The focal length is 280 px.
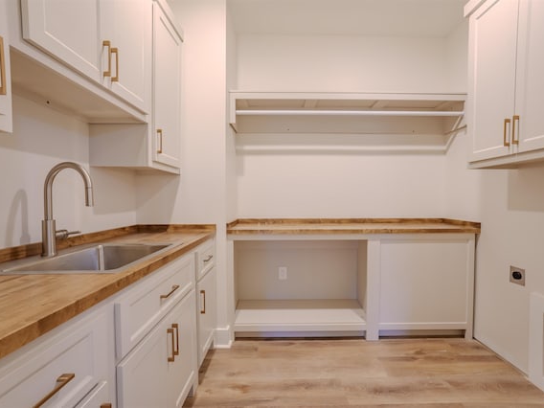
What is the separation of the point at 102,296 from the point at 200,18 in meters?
2.01

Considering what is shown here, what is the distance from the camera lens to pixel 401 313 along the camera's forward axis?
2.12 metres

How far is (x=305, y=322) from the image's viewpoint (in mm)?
2178

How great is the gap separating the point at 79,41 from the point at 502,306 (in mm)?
2718

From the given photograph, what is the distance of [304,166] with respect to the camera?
2606 millimetres

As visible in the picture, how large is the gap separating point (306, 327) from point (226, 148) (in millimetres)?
1462

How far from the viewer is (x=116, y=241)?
164cm

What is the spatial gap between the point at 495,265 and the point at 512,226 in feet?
1.05

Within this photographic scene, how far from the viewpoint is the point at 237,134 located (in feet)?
8.44

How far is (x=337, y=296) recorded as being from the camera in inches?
104

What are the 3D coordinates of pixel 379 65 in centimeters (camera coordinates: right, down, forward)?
(100, -128, 259)

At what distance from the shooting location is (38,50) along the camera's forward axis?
88 cm

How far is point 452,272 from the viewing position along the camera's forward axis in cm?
209

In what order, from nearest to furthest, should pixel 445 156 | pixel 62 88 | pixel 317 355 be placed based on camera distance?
pixel 62 88
pixel 317 355
pixel 445 156

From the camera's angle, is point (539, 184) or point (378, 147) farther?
point (378, 147)

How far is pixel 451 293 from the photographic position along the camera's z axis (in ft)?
6.91

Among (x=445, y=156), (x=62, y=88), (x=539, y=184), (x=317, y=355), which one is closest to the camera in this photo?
(x=62, y=88)

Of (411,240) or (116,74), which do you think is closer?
(116,74)

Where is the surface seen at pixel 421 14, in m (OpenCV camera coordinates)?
(1.21, -1.53, 2.25)

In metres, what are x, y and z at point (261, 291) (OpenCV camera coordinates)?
(-0.09, 0.81, 2.64)

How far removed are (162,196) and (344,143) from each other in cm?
163

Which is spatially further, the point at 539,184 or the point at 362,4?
the point at 362,4

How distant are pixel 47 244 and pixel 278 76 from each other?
2.16m
